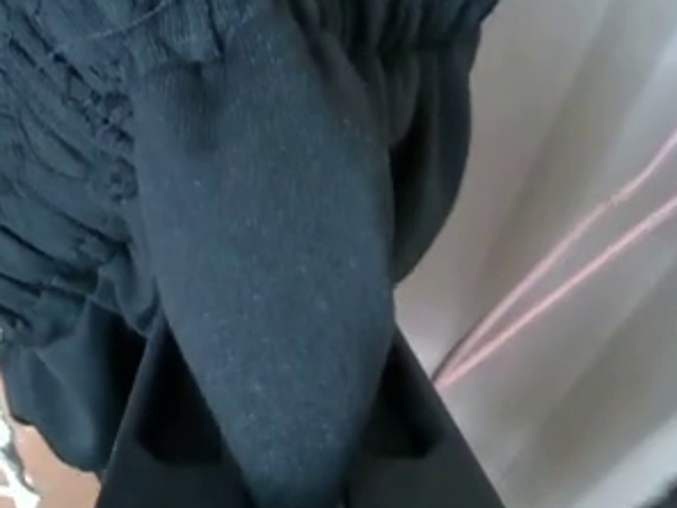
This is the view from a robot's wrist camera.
How far off is pixel (591, 65) from whoever took this picture in inches? A rough figure will do. Reply in plain English.
=> The camera is 28 in from pixel (591, 65).
If I'm looking through this camera, how far away is pixel (600, 442) in inches? A rough figure will do. Reply in plain English.
=> About 37 in from the camera.
Is pixel (650, 438) more than 70 in from where the picture was taken? Return a boolean.
=> False
What distance separates pixel (554, 268) from the camera in inches? A rough figure will do. Reply in plain English.
=> Somewhere near 33 in.
Depth reading at pixel (550, 147) in inches? A rough figure will do. Reply in plain English.
=> Approximately 31 in.
Which is at less depth: pixel (577, 133) or pixel (643, 369)? Reply in plain English.
=> The nearer one is pixel (577, 133).
